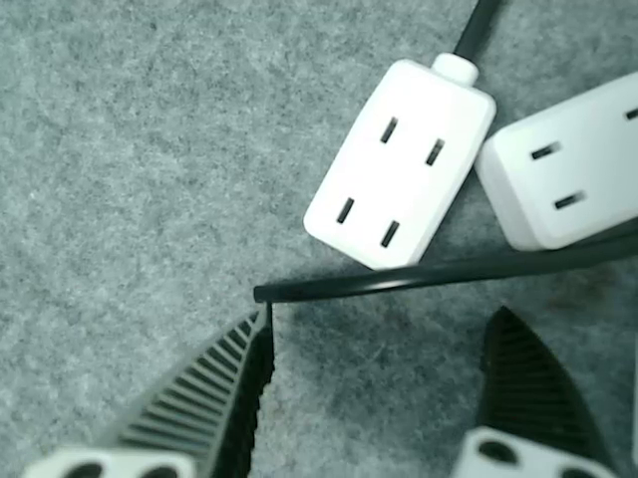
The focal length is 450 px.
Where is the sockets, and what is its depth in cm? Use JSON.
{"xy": [399, 164], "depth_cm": 10.6}
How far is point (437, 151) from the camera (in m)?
0.106
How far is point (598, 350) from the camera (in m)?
0.117
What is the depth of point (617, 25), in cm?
11.6
